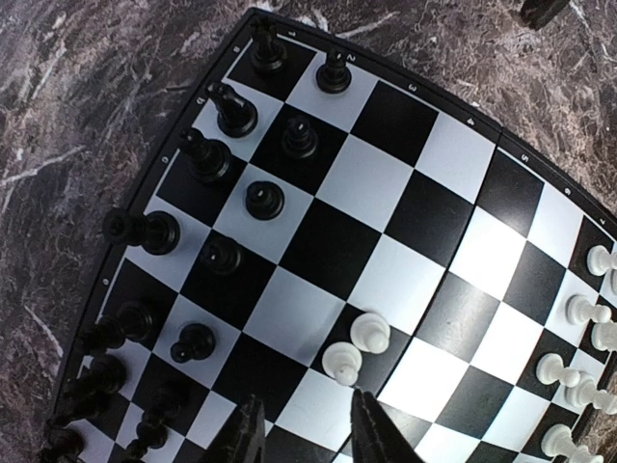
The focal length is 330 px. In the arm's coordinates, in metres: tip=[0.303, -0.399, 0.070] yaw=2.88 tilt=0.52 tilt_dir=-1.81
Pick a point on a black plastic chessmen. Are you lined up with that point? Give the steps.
Black plastic chessmen: pixel (236, 120)
Where the gripper would land: (308, 371)
Gap right in the image ≈ -0.026 m
Gap up in the image ≈ 0.103 m
Image right, in the arm's axes = (cos(yaw), sin(yaw)) = (cos(2.88), sin(2.88)) = (-0.966, 0.259)
Image up, in the arm's axes = (-sin(yaw), cos(yaw)) = (-0.259, -0.966)
Move = gap right × image right + gap up × image up = -0.026 × (-0.966, 0.259) + 0.103 × (-0.259, -0.966) = (-0.002, -0.106) m
Goal = tip + move = (0.303, -0.399) + (-0.002, -0.106) = (0.301, -0.505) m
Distance to move = √((-0.002)² + (-0.106)²) = 0.106 m
Lined up (within 0.02 m)? 0.106 ≥ 0.02, so no
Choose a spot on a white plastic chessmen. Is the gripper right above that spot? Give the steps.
White plastic chessmen: pixel (369, 333)
Where the gripper would land: (308, 371)
Gap right in the image ≈ 0.024 m
Gap up in the image ≈ 0.018 m
Image right, in the arm's axes = (cos(yaw), sin(yaw)) = (cos(2.88), sin(2.88)) = (-0.966, 0.259)
Image up, in the arm's axes = (-sin(yaw), cos(yaw)) = (-0.259, -0.966)
Move = gap right × image right + gap up × image up = 0.024 × (-0.966, 0.259) + 0.018 × (-0.259, -0.966) = (-0.028, -0.011) m
Goal = tip + move = (0.303, -0.399) + (-0.028, -0.011) = (0.275, -0.410) m
Distance to move = √((-0.028)² + (-0.011)²) = 0.030 m
Lined up (within 0.02 m)? 0.030 ≥ 0.02, so no
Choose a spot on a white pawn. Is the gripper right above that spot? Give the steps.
White pawn: pixel (551, 370)
Where the gripper would land: (308, 371)
Gap right in the image ≈ 0.117 m
Gap up in the image ≈ -0.011 m
Image right, in the arm's axes = (cos(yaw), sin(yaw)) = (cos(2.88), sin(2.88)) = (-0.966, 0.259)
Image up, in the arm's axes = (-sin(yaw), cos(yaw)) = (-0.259, -0.966)
Move = gap right × image right + gap up × image up = 0.117 × (-0.966, 0.259) + (-0.011) × (-0.259, -0.966) = (-0.110, 0.041) m
Goal = tip + move = (0.303, -0.399) + (-0.110, 0.041) = (0.193, -0.358) m
Distance to move = √((-0.110)² + 0.041²) = 0.117 m
Lined up (within 0.02 m)? 0.117 ≥ 0.02, so no
